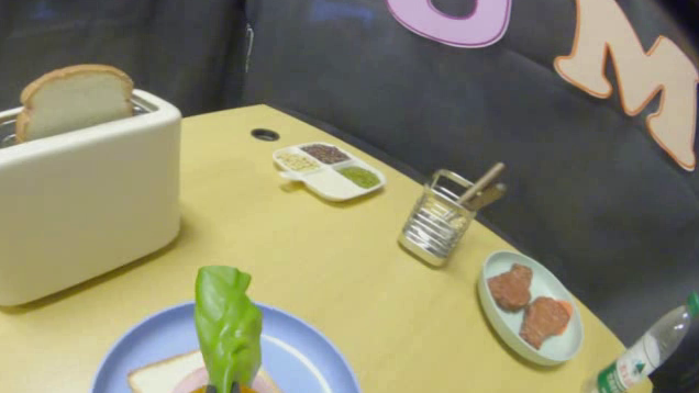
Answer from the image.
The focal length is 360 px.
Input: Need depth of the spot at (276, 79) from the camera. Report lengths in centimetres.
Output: 88.2 centimetres
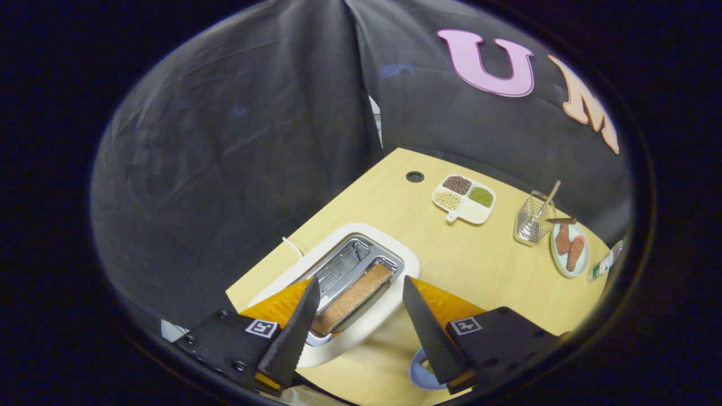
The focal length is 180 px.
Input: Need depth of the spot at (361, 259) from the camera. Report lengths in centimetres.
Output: 19.5 centimetres
